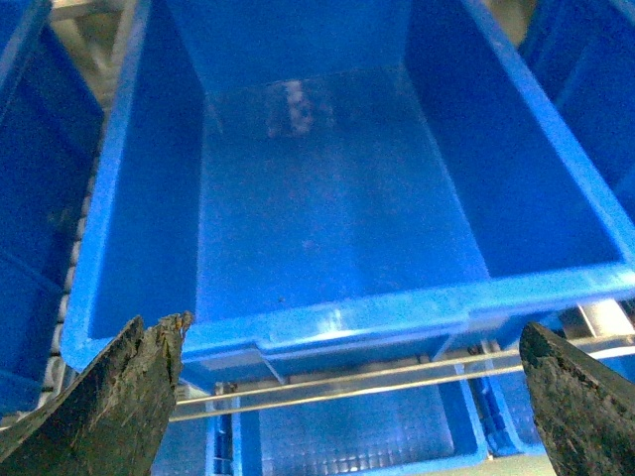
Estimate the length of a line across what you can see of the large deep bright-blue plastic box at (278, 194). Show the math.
Actual size ≈ 34.8 cm
Edge pixels: (94, 194), (612, 194)
Apparent size = 612 - 94 = 518 px
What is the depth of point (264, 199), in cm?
48.9
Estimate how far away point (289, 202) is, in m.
0.483
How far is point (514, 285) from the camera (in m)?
0.220
